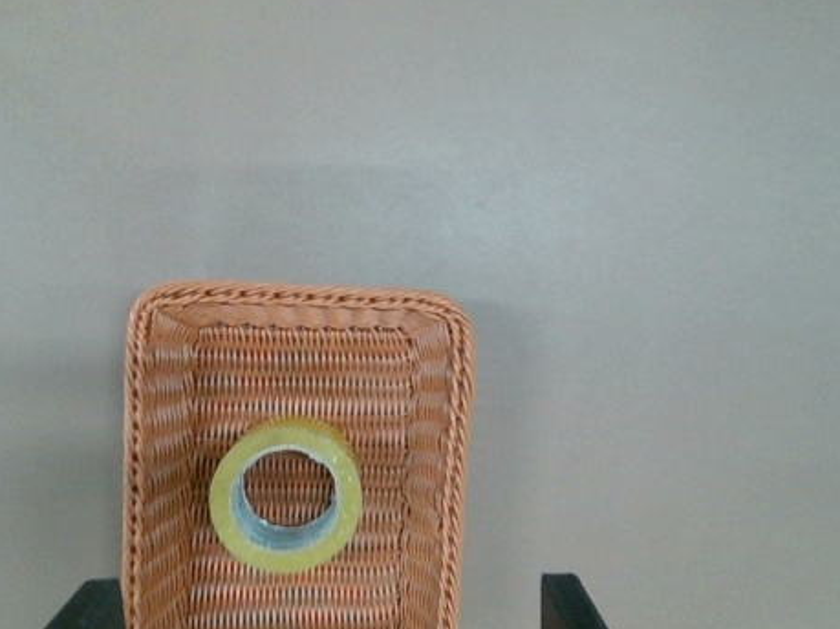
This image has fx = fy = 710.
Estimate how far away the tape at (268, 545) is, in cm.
52.8
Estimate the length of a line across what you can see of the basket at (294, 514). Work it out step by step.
Real size ≈ 24.1 cm
Opposite edges: (125, 510), (461, 518)
Apparent size = √((461 − 125)² + (518 − 510)²) = 336 px
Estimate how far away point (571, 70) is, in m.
0.542
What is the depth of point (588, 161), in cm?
54.8
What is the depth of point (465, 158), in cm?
54.5
